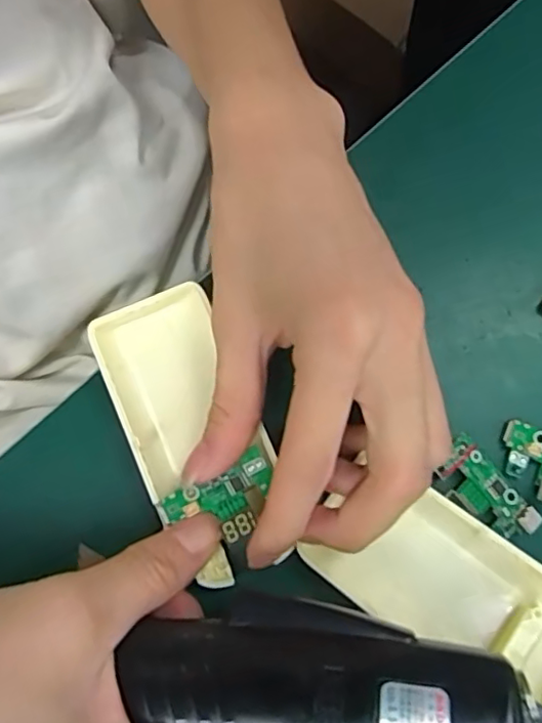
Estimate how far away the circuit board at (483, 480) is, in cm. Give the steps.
Edge pixels: (453, 439), (538, 529)
True size ≈ 4.4 cm
Size in pixels = √((538 - 453)² + (529 - 439)²) = 124 px
Focal length ≈ 610 px
Distance from the camera = focal length · true size / size in pixels = 610 · 4.4 / 124 = 21.6 cm
